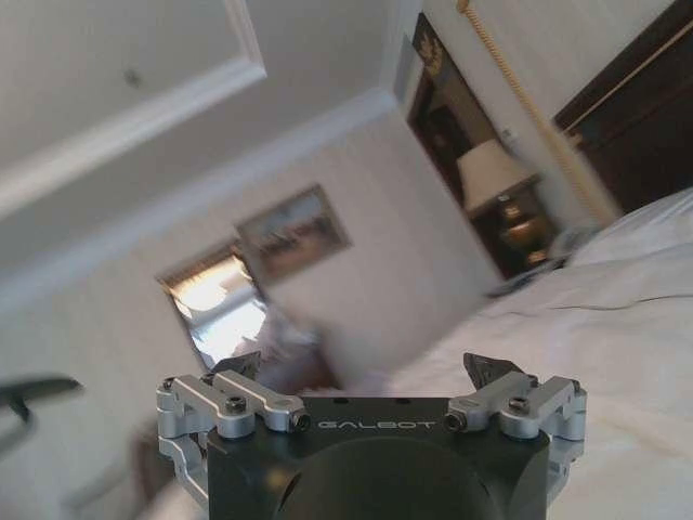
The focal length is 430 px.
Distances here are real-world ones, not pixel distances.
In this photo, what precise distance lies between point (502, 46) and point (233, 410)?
2402mm

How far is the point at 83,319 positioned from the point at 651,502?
13.182 feet

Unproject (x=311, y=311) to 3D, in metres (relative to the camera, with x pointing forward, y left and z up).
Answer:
(3.534, 0.254, -0.413)

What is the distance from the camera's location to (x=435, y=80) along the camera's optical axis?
2.829 meters

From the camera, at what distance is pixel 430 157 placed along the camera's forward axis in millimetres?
3676

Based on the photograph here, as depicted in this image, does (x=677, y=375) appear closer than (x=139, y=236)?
Yes

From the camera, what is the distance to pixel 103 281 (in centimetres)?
358.1

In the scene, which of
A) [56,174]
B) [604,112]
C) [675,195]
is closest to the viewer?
[675,195]

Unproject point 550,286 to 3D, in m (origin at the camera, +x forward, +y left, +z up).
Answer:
(1.194, -0.590, -0.070)

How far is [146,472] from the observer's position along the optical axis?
2.680 metres

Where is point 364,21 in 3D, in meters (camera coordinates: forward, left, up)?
(2.818, -0.150, 1.607)

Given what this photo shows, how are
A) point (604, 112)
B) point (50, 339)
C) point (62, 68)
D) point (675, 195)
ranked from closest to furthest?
point (675, 195) → point (604, 112) → point (62, 68) → point (50, 339)

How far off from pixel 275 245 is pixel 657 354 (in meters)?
3.296

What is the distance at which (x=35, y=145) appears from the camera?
2.501 meters

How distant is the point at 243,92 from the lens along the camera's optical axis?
2851 mm

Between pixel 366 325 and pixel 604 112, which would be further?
pixel 366 325

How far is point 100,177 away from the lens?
288.0cm

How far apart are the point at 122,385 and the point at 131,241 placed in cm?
120.4

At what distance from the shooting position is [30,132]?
2397 millimetres

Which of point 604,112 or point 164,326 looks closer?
point 604,112

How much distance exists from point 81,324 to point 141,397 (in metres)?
0.799

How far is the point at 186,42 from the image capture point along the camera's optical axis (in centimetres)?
237.8

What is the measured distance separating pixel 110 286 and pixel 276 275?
1412mm
